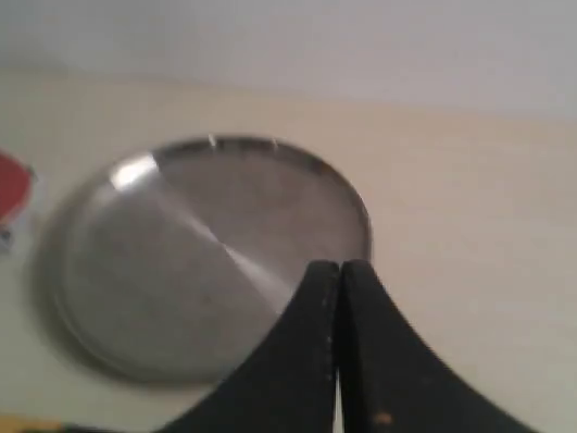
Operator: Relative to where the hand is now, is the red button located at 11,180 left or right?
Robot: left
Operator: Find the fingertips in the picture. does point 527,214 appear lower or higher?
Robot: higher
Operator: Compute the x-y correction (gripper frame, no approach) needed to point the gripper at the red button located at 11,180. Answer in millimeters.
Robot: left 262mm and down 104mm
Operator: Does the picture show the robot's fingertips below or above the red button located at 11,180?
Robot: below
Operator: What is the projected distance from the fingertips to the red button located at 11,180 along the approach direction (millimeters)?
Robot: 307mm
